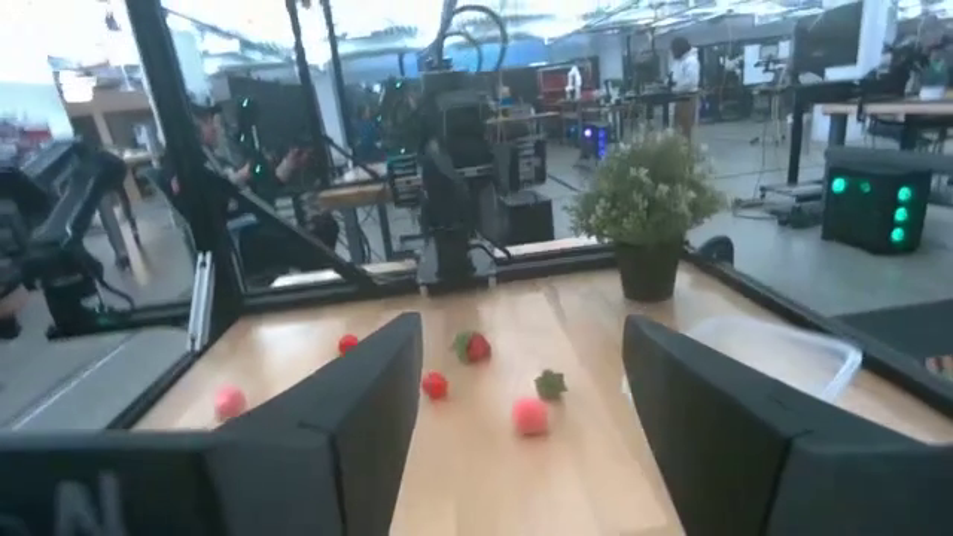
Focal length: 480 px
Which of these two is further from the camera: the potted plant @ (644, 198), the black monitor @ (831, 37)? black monitor
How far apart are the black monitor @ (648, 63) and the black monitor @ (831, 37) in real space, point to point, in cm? 131.2
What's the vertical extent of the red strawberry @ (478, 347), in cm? 2.2
